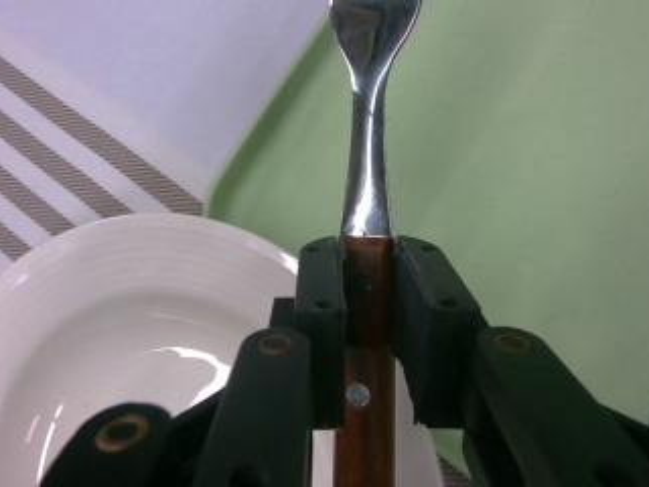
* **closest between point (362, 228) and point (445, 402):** Point (445, 402).
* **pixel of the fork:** (368, 252)
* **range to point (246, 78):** 8 inches.
